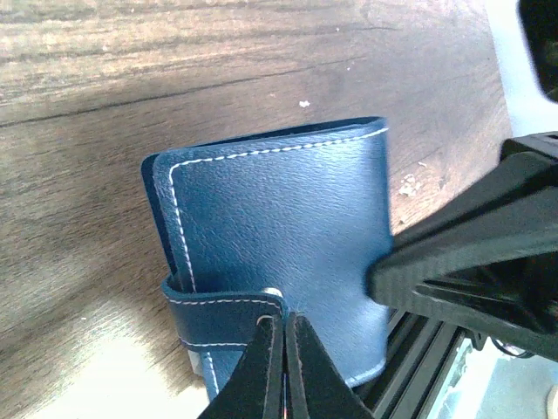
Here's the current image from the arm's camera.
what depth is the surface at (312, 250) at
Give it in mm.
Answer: Looks like 112 millimeters.
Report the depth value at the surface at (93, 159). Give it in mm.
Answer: 124 millimeters, roughly.
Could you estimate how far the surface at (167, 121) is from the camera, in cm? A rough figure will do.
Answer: Maybe 15 centimeters.
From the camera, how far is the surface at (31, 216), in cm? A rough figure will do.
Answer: Around 11 centimeters.
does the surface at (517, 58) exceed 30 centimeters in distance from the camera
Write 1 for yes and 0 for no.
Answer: 1
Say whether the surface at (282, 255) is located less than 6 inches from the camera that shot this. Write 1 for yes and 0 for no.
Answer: 1
